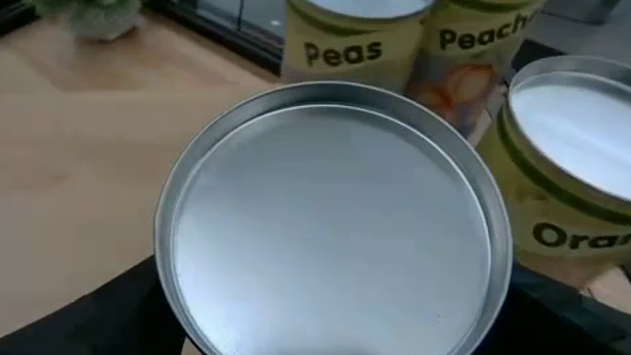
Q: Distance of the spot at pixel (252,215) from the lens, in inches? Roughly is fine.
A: Close to 4 in.
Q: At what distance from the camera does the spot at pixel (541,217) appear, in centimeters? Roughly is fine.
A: Estimated at 15 cm.
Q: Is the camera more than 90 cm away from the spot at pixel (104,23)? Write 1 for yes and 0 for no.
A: 0
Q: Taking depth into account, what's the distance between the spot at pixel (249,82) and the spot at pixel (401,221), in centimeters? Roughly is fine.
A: That's roughly 45 cm.
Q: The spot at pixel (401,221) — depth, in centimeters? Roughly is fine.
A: 9 cm.
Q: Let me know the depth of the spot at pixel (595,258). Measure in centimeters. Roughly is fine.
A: The depth is 16 cm.
